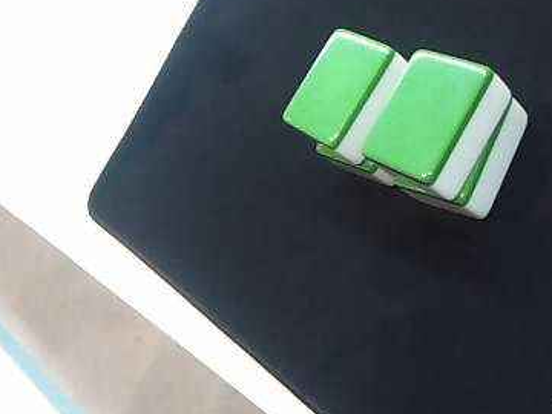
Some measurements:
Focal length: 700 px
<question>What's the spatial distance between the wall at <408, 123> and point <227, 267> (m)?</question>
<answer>~0.132 m</answer>
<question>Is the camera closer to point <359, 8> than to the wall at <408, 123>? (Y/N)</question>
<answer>N</answer>
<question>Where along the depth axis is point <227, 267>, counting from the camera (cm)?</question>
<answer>~33.3 cm</answer>
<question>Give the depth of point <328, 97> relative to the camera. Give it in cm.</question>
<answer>~26.7 cm</answer>
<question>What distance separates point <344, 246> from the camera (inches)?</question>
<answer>~11.6 in</answer>
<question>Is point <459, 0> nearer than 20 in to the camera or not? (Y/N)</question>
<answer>Y</answer>
